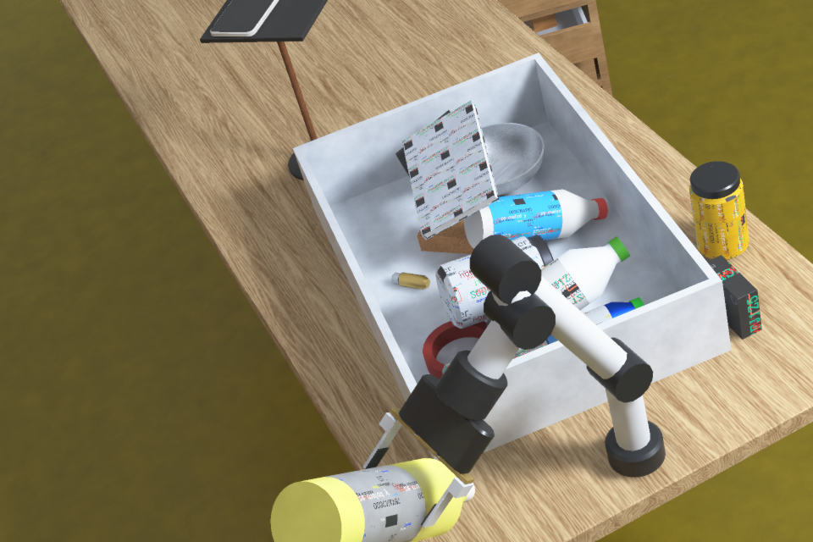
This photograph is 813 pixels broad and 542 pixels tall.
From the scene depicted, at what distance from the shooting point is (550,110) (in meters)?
2.29

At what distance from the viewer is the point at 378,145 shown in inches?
89.40

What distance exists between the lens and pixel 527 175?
85.98 inches

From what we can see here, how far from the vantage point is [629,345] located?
1835 millimetres

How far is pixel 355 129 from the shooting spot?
88.24 inches

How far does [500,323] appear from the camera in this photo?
153.3cm

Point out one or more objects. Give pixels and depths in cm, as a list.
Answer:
- bottle (533,216): 205.9 cm

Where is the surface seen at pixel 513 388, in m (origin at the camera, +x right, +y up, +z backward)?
(0.129, -0.142, -1.816)

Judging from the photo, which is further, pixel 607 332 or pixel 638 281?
pixel 638 281

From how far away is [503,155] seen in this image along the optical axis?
2.29 meters

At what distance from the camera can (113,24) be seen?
2.91m

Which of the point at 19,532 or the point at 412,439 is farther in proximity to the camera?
the point at 19,532

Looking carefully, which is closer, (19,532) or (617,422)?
(617,422)

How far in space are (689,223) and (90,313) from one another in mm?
1658

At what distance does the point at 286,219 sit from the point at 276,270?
0.12m

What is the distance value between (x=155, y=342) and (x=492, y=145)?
117.7 centimetres

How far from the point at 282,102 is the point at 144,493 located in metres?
0.83

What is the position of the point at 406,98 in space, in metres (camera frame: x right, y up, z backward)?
(0.001, 0.285, -2.484)
